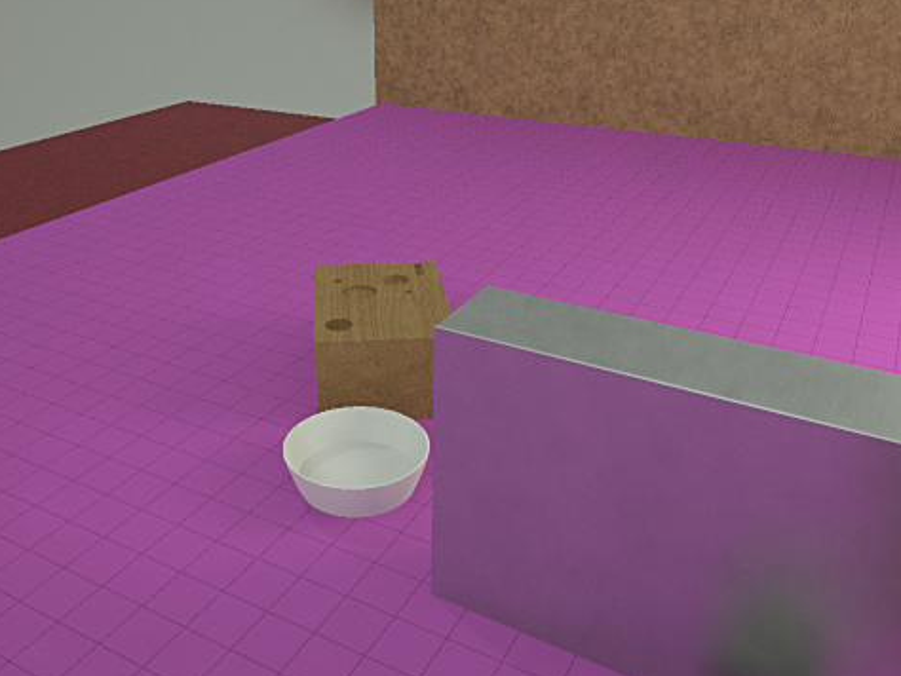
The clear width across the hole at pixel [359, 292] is 32 mm.
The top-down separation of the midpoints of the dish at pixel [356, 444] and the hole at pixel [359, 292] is 178 mm.
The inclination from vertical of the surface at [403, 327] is 90°.
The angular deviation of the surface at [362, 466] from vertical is 90°.
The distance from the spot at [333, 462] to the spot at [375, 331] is 114 mm.
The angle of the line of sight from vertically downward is 63°.
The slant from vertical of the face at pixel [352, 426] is 18°.
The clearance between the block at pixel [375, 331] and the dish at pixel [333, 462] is 27 mm.
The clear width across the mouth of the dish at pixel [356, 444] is 106 mm.
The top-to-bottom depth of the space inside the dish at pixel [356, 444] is 27 mm.
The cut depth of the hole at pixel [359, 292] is 4 mm.
